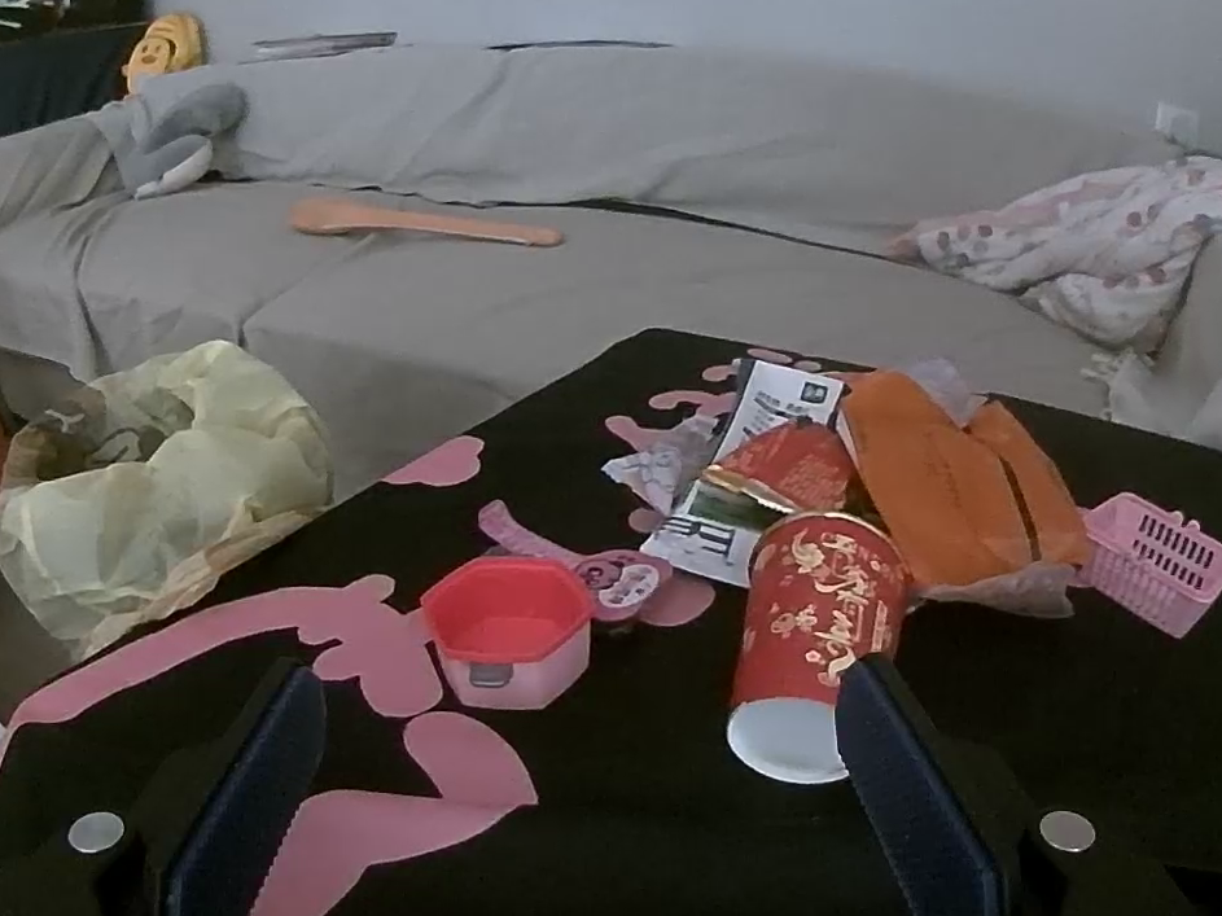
<question>If the red paper cup stays put, which way does the pink box @ <508, 629> go to reach it, right or left?</question>
<answer>Right.</answer>
<question>To get to the orange packet, must the pink box @ <508, 629> move right or left in the picture?</question>
<answer>Right.</answer>
<question>Does the pink box @ <508, 629> exceed the width that fits between gripper fingers opened to 4 in?</question>
<answer>Nope.</answer>
